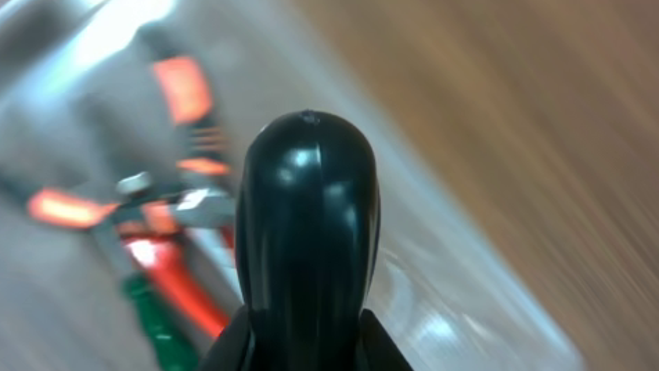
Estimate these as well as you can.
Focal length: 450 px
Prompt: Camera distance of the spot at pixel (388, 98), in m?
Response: 0.267 m from the camera.

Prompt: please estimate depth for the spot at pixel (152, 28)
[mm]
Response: Looks like 243 mm.

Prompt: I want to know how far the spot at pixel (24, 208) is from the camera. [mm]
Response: Somewhere near 233 mm.

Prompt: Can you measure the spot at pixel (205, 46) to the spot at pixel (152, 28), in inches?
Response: Somewhere around 1.2 in.

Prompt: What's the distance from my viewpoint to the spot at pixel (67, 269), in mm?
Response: 237 mm from the camera.

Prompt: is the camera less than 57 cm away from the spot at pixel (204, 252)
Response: yes

